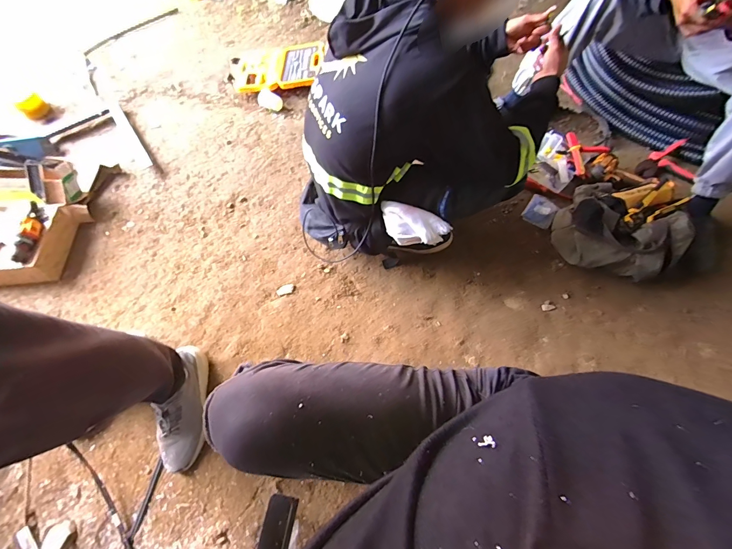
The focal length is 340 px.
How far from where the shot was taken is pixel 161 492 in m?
0.81

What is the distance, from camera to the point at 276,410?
36.3 centimetres

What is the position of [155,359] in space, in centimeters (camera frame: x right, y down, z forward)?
(-38.6, 15.7, 62.1)

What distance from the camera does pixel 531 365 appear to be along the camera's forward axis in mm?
887

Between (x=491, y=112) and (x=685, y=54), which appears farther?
(x=685, y=54)

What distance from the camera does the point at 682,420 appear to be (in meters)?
0.13

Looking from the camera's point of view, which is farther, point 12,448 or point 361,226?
point 361,226

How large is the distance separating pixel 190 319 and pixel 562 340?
105.1 centimetres

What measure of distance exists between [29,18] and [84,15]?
31.3cm

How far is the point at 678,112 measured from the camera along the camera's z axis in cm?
112.8

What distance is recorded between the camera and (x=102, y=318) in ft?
3.29

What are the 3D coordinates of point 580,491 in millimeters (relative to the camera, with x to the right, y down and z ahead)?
(78, 79, 123)

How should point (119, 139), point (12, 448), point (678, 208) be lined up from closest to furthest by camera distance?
point (12, 448) → point (678, 208) → point (119, 139)

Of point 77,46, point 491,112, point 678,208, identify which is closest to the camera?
point 491,112

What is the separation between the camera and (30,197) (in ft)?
3.52

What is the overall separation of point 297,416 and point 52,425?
0.36 m

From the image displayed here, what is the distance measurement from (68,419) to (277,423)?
13.66 inches

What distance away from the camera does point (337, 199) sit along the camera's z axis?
824mm

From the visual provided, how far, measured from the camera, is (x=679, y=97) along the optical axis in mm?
1113

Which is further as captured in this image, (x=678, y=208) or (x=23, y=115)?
(x=23, y=115)

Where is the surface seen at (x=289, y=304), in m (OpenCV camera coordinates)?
(-0.228, 0.091, 1.011)

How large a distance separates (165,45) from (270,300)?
4.746 ft

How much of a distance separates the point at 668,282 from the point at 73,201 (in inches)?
73.09
